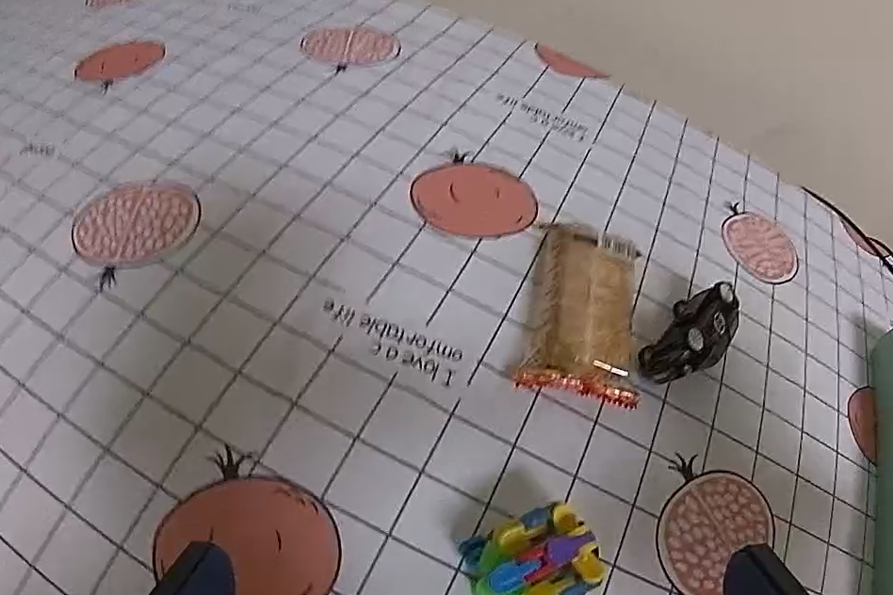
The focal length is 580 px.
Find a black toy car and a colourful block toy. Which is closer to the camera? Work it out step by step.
Black toy car: at (701, 332), depth ≈ 25.8 cm
Colourful block toy: at (533, 566), depth ≈ 18.4 cm
Compare the depths: 18.4 < 25.8
Answer: colourful block toy
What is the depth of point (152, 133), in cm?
28.3
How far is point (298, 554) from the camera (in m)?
0.199
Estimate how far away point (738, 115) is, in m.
0.454
